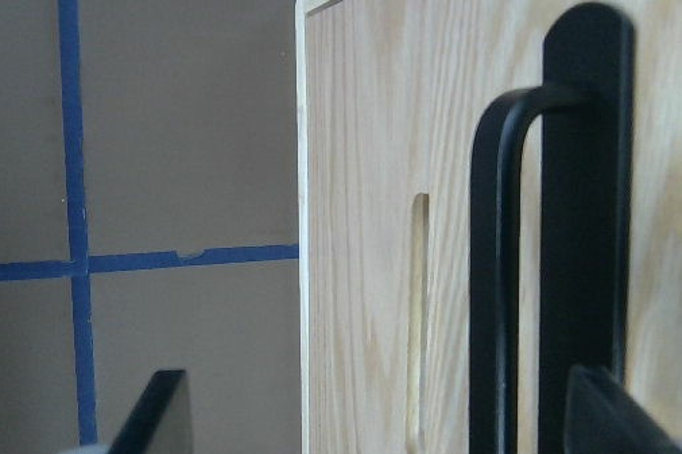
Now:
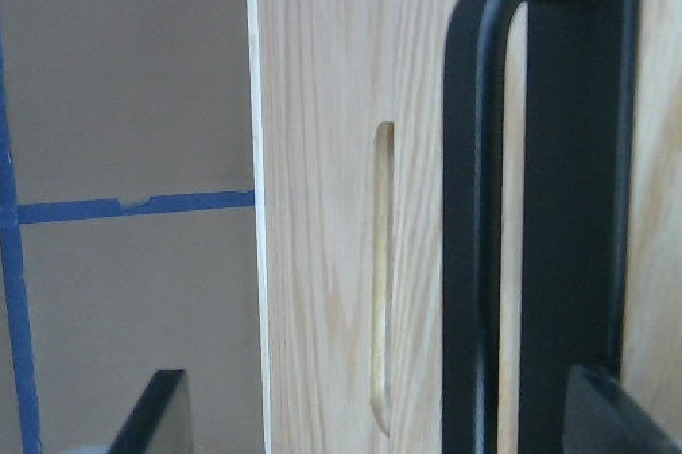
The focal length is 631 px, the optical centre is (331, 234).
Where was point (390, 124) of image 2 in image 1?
[425, 196]
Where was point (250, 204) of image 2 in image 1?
[294, 256]
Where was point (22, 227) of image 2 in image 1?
[92, 275]
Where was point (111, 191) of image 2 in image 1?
[171, 245]
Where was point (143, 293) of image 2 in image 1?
[196, 337]
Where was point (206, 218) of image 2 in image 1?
[255, 270]
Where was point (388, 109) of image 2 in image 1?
[424, 183]
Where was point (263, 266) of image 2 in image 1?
[306, 314]
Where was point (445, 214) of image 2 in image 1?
[471, 286]
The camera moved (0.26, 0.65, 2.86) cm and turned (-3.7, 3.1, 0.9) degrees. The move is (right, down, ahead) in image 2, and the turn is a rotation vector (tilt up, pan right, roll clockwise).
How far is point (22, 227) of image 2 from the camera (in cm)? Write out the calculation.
In image 1: (92, 275)
Lens distortion: small
Corrected for the turn = (92, 275) rotated by (3.7, -3.1, -0.9) degrees = (53, 239)
Parallax in x = 53 - 22 = 31 px
Pixels from centre = 53 - 331 = -278 px
Depth = (focal length · move right - pixels from centre · move ahead) / parallax = (631 · 0.26 - (-278) · 2.86) / 31 = (164.06 - (-795.08)) / 31 = 959.14 / 31 = 30.9 cm
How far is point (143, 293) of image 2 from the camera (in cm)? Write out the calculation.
In image 1: (196, 337)
Lens distortion: small
Corrected for the turn = (196, 337) rotated by (3.7, -3.1, -0.9) degrees = (162, 299)
Parallax in x = 162 - 143 = 19 px
Pixels from centre = 162 - 331 = -169 px
Depth = (focal length · move right - pixels from centre · move ahead) / parallax = (631 · 0.26 - (-169) · 2.86) / 19 = (164.06 - (-483.34)) / 19 = 647.4 / 19 = 34.1 cm
